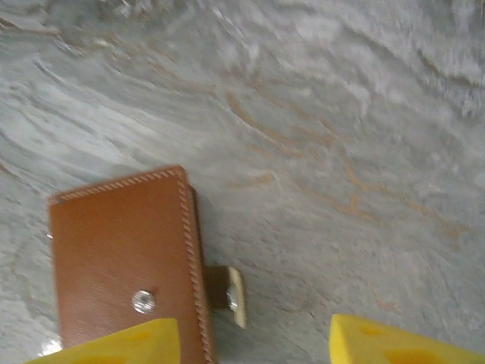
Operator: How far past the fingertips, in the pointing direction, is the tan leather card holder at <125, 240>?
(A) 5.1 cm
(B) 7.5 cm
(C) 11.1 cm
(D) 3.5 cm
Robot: A
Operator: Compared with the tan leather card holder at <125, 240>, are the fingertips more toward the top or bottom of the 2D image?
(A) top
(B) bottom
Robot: B
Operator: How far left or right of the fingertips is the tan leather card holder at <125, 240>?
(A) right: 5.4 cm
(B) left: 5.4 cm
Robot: B
